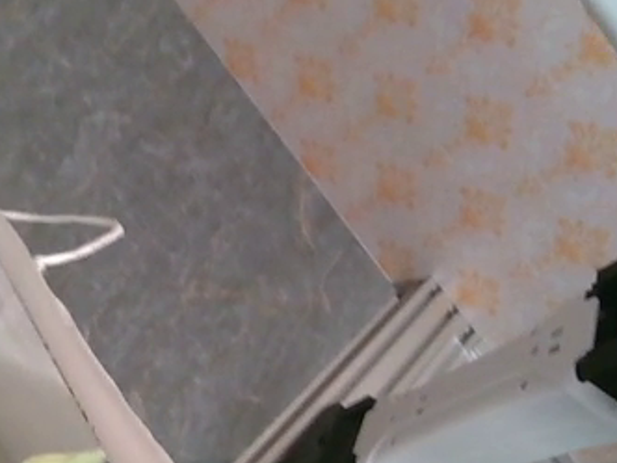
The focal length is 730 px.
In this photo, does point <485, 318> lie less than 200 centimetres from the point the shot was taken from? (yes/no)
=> Yes
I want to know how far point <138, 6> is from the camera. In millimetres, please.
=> About 737 millimetres
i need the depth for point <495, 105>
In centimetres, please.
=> About 69.7 centimetres
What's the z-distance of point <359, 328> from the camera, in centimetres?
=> About 73.5 centimetres
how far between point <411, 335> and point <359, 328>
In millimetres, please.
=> About 65 millimetres
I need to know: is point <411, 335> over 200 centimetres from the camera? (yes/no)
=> No
